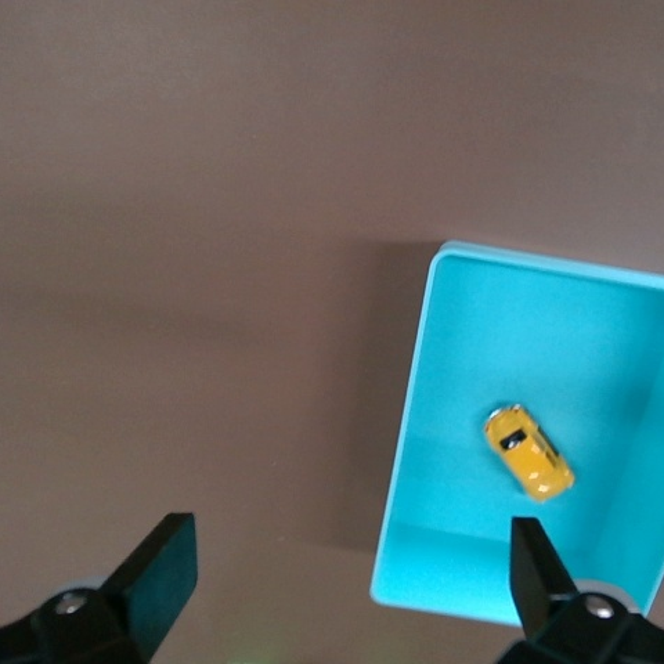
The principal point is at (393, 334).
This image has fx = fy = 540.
Prompt: how far is the yellow beetle car from the camera along each axis (x right, y down, z forward)? give three numbers in centimetres.
Response: (11.5, 9.9, 49.2)

